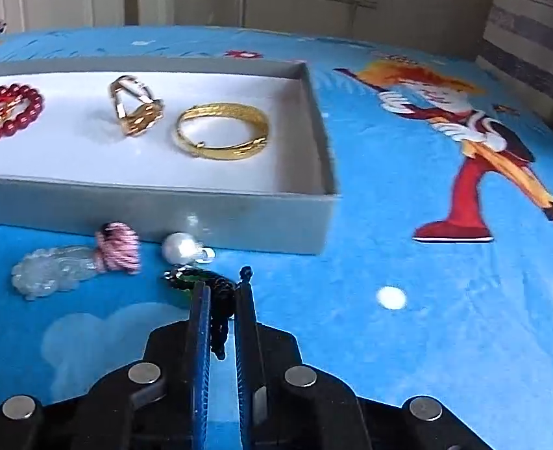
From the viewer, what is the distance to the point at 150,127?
247 millimetres

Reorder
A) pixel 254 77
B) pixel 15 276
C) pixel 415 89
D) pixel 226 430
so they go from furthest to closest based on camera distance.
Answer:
1. pixel 415 89
2. pixel 254 77
3. pixel 15 276
4. pixel 226 430

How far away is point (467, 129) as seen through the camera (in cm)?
31.3

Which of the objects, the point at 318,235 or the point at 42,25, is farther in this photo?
the point at 42,25

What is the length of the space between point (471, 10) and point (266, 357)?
0.86 m

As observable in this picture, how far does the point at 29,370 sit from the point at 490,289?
19.7cm

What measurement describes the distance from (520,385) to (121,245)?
17.2 cm

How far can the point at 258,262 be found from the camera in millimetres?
171

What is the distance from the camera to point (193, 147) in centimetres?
22.3

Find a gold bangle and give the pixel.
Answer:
(222, 131)

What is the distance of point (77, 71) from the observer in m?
0.28

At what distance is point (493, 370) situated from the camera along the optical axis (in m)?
0.14

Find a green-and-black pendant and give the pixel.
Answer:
[195,279]

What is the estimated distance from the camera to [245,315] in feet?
0.33

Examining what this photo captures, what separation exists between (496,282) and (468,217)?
0.163 feet

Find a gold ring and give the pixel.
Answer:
(135, 106)

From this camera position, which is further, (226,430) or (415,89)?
(415,89)

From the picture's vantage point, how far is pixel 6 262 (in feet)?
0.49

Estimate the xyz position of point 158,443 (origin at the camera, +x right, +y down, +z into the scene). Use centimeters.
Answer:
(-2.0, 4.0, 6.2)

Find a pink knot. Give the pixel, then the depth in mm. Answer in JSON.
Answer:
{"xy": [118, 250], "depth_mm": 148}

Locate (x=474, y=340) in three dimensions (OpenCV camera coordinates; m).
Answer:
(0.083, 0.048, 0.148)

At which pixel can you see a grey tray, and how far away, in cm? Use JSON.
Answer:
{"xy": [89, 202], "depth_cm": 15.5}
